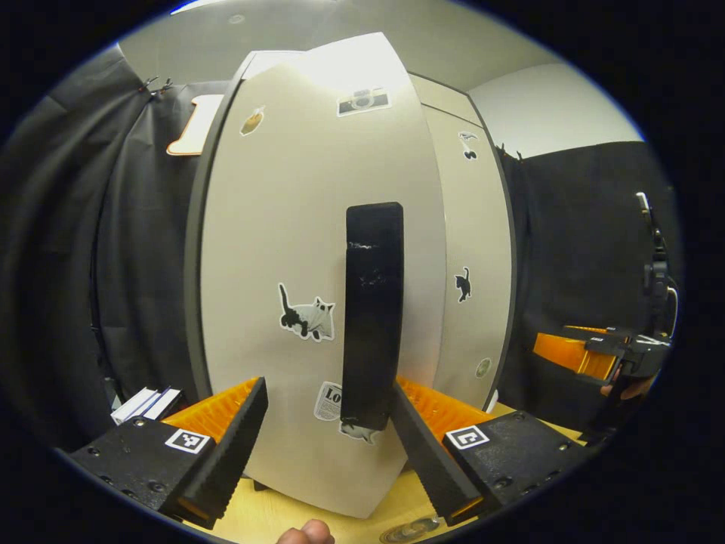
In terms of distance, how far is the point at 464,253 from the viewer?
0.346 meters

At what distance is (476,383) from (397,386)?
350 millimetres

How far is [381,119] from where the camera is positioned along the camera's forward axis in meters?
0.148

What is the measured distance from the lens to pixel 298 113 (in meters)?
0.176

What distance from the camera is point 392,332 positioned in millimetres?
120

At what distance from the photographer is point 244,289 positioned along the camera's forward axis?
190 millimetres

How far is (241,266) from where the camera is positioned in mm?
192

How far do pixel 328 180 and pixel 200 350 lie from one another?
0.238 meters

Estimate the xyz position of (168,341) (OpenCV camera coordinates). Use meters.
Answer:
(-0.527, 0.224, 0.483)

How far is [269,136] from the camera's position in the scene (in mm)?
187

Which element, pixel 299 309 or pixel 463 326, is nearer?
pixel 299 309

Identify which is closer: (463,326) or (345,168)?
(345,168)

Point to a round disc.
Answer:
(406,532)

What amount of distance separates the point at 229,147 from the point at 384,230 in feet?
0.744

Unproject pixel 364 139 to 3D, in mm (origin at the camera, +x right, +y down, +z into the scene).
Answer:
(6, -110, 153)

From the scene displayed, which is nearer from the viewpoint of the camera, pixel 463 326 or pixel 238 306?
pixel 238 306

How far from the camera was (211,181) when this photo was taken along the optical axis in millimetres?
217

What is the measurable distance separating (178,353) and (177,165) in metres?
0.616
